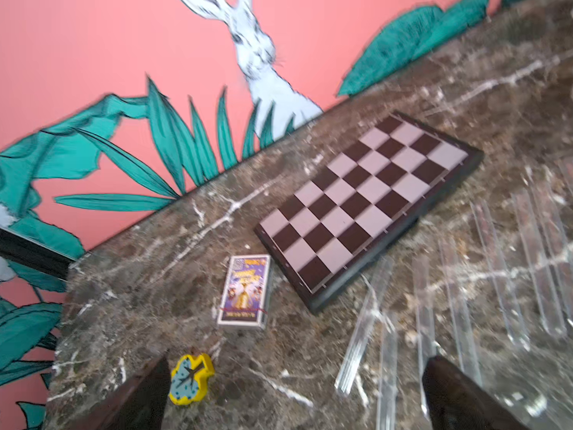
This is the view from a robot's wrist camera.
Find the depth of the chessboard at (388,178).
35 centimeters
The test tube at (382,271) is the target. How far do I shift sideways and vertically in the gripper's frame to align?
11 centimeters right, then 11 centimeters down
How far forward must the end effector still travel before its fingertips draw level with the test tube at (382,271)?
19 centimeters
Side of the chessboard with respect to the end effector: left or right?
Right
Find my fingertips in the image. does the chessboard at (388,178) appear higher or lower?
Higher
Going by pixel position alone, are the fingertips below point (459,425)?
No
